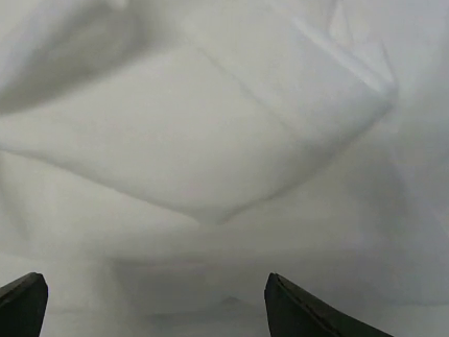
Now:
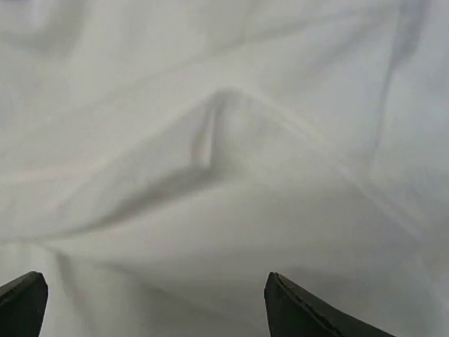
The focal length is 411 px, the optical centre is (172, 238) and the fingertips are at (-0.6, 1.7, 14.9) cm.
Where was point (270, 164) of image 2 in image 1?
[212, 24]
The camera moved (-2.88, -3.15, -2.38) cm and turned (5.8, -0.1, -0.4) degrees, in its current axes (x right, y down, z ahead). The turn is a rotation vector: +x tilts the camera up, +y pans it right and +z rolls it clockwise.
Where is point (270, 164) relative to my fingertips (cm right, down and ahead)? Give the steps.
Same point in image 1: (212, 24)
Lens distortion: small
Corrected for the turn = (212, 24) rotated by (-5.8, 0.1, 0.4) degrees = (212, 75)
Disparity in y = 75 - 164 = -89 px
Pixels from centre = 75 - 238 = -163 px
Depth = (focal length · move down - pixels from centre · move ahead) / disparity = (411 · (-3.15) - (-163) · (-2.38)) / (-89) = (-1294.65 - 387.94) / (-89) = -1682.59 / (-89) = 18.9 cm
Right of the camera = (x - centre x) · depth / focal length = (270 - 172) · 18.9 / 411 = 4.5 cm
Down from the camera = (y - centre y) · depth / focal length = (164 - 238) · 18.9 / 411 = -3.4 cm
Offset = (right, down, depth) - fingertips = (4.5, -3.4, 18.9) - (-0.6, 1.7, 14.9) = (5.1, -5.1, 4.0) cm
Would the fingertips close on that exact spot? no
